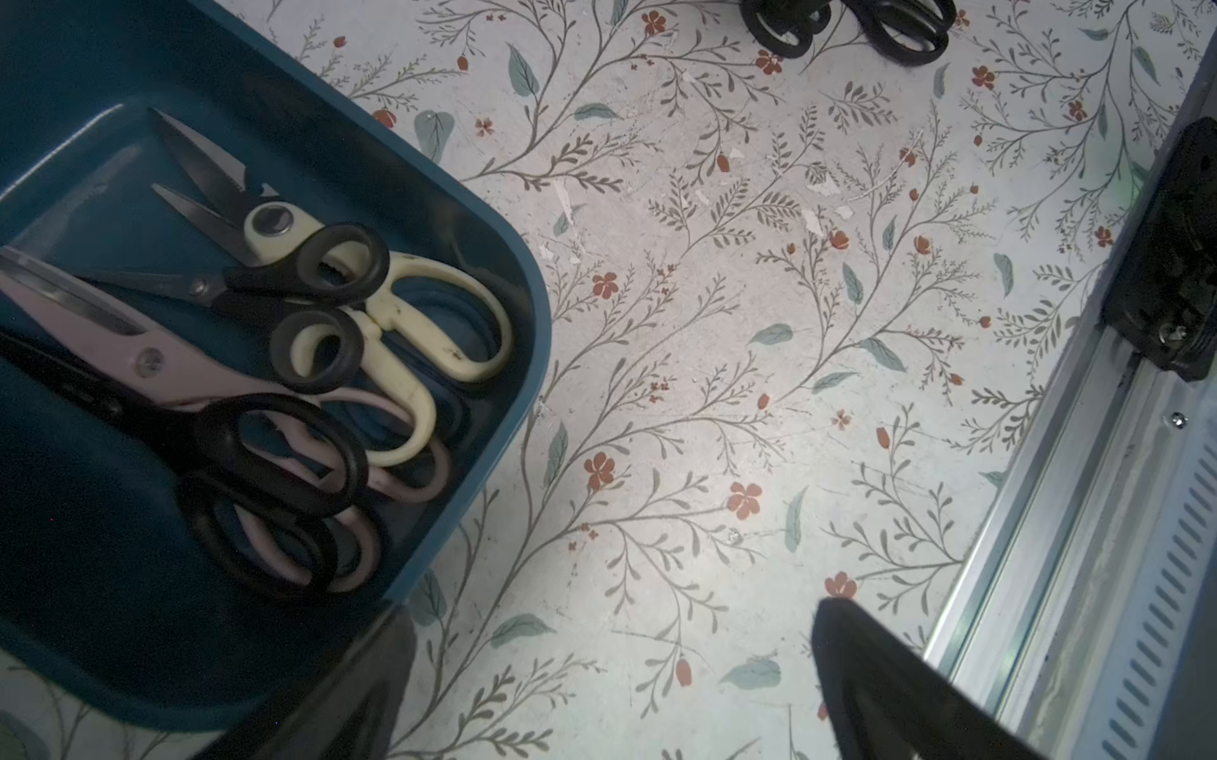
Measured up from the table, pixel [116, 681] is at 65 millimeters.
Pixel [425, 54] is 0 millimeters above the table.
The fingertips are 102 millimeters off the table.
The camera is 204 millimeters above the table.
